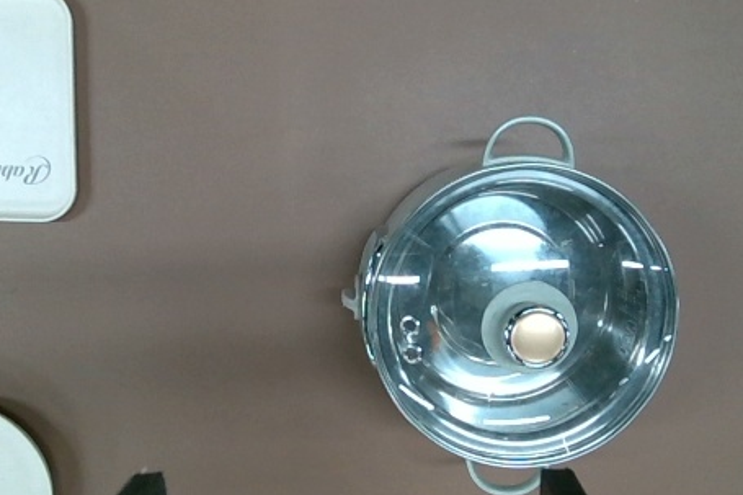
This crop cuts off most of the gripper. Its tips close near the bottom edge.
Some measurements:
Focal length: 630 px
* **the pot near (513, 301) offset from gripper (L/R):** right 99 millimetres
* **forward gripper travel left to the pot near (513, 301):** 296 millimetres
